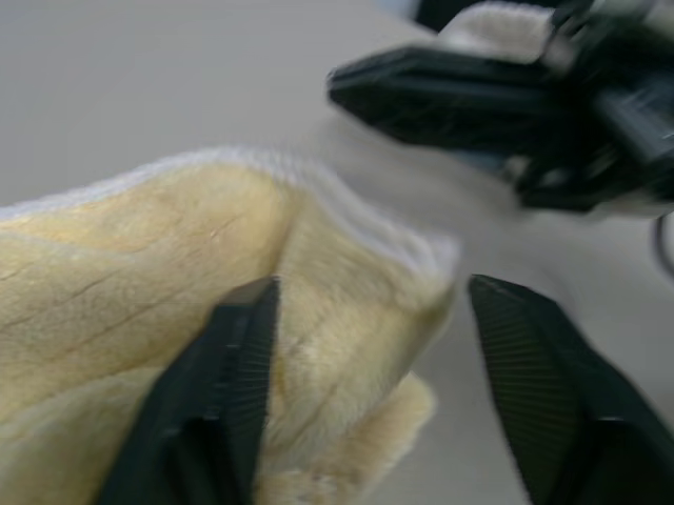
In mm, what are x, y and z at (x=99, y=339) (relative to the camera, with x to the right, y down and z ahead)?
(-55, 20, 95)

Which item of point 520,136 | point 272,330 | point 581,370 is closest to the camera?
point 581,370

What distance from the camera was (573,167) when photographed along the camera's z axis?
0.139 m

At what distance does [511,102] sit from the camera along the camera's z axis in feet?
0.416

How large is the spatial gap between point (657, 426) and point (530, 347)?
2.1 centimetres

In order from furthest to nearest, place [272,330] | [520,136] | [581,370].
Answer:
[520,136], [272,330], [581,370]

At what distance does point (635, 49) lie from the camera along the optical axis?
4.55 inches

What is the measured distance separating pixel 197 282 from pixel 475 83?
0.339 feet

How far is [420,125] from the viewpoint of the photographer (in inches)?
5.35

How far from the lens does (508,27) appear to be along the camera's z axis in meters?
0.338

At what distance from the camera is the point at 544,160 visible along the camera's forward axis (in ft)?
0.457

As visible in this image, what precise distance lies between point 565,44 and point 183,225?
13.0 cm

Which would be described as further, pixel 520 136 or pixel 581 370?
pixel 520 136

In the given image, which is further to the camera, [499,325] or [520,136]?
[520,136]

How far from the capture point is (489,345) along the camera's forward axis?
94mm

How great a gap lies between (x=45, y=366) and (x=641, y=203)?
175 mm

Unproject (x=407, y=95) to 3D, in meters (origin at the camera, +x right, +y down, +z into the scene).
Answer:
(0.022, -0.050, 0.129)

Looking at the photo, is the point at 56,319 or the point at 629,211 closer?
the point at 56,319

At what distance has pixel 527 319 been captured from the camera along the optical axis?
0.077 metres

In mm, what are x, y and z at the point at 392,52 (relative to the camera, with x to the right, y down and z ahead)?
(18, -67, 136)

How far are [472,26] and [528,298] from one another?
34.1 centimetres

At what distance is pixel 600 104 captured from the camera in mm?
118
